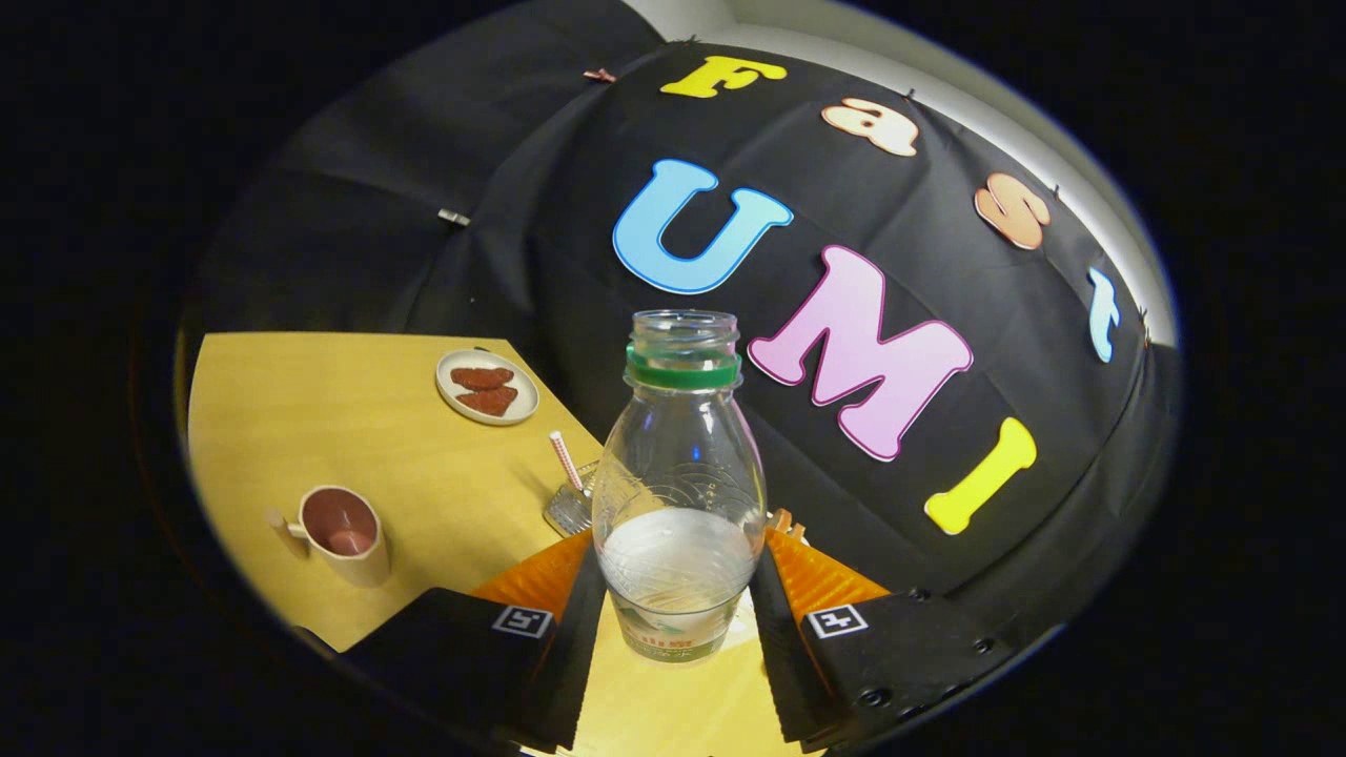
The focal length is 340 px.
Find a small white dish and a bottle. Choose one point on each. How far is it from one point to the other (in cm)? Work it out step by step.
Small white dish: pixel (469, 359), depth ≈ 63.7 cm
Bottle: pixel (679, 490), depth ≈ 9.2 cm
Gap across the image ≈ 46.7 cm
Depth gap = 63.7 − 9.2 = 54.5 cm
Straight-line distance = √(gap across the image² + depth gap²) = √(46.7² + 54.5²) = 71.8 cm
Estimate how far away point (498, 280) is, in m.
0.82
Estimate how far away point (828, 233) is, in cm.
52.7
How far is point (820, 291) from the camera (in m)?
0.55
